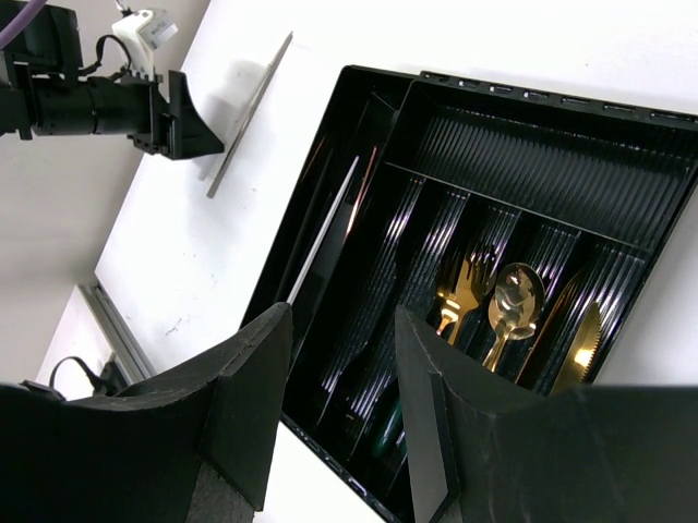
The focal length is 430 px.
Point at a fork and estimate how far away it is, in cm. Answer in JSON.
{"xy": [473, 282], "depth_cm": 33.2}
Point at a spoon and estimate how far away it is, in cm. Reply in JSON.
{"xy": [519, 293], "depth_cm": 29.1}
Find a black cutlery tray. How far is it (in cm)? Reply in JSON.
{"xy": [573, 185], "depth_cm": 31.7}
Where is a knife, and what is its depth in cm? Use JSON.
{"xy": [585, 343], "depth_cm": 28.9}
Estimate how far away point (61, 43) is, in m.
0.41
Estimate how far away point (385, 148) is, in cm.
36.2
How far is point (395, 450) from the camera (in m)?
0.35
